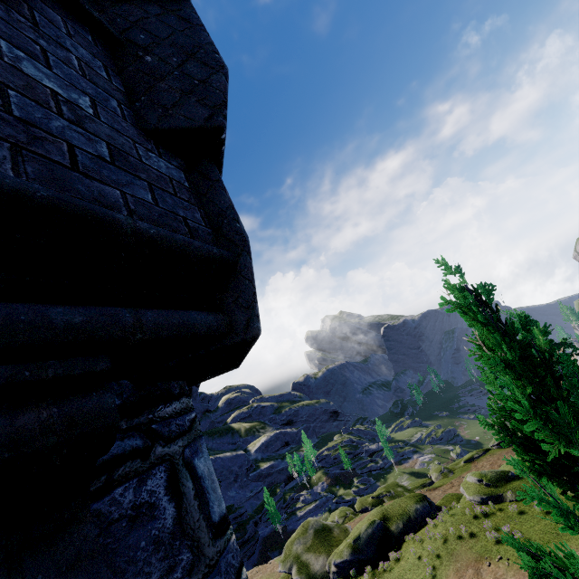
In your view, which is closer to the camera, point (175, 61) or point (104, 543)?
point (104, 543)

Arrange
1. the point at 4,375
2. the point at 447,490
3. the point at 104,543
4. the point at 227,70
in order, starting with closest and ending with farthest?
1. the point at 4,375
2. the point at 104,543
3. the point at 227,70
4. the point at 447,490

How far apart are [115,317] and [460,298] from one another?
4959 mm

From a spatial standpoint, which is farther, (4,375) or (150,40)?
(150,40)

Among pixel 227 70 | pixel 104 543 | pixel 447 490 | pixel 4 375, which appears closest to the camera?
pixel 4 375

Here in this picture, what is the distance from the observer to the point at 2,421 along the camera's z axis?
0.70 metres

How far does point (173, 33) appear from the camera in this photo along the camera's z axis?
7.11 feet

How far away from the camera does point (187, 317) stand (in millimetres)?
1338

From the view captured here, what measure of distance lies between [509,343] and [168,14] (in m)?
5.46

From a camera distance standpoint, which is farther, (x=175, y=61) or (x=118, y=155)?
(x=175, y=61)

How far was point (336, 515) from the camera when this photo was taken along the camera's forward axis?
5378 centimetres

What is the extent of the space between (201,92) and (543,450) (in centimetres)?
606

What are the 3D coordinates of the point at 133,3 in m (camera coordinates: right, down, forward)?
(-1.18, -2.17, 2.19)

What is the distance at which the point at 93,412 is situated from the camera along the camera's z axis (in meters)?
0.87

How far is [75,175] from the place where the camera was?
3.65 ft

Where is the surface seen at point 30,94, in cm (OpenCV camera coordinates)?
(-101, -76, 113)

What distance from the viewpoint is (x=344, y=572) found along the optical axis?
98.0 ft

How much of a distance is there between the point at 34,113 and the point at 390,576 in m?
37.8

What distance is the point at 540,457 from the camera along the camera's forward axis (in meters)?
4.10

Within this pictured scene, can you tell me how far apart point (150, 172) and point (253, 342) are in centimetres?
109

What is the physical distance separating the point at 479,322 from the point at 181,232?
469 cm

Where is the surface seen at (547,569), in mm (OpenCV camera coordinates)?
(3130, 3393, 3508)

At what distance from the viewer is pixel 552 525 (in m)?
20.4
